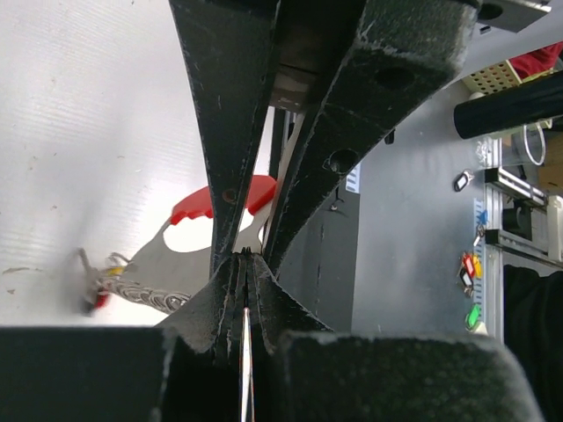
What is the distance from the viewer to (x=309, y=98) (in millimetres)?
98

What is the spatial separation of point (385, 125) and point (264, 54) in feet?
0.11

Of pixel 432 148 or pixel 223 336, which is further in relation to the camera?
pixel 432 148

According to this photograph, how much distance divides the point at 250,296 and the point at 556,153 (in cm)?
358.2

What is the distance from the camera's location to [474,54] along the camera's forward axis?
37.9 centimetres

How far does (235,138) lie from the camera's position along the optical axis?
0.10 m

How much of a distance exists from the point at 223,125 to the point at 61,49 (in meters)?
0.30

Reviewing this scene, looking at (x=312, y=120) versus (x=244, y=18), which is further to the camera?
(x=312, y=120)

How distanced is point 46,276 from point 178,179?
144mm

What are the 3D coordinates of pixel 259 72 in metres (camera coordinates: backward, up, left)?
(-0.086, 0.031, 0.005)

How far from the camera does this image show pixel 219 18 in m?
0.07

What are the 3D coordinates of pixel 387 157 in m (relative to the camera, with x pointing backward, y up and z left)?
(-0.593, 0.080, -0.159)

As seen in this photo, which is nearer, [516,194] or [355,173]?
[355,173]

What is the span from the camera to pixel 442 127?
2.319 ft

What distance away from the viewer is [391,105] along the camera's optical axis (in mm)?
88

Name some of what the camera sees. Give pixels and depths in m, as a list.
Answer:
- black torch [528,96]: 0.646 m

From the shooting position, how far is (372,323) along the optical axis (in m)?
0.53

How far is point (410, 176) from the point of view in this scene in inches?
24.60
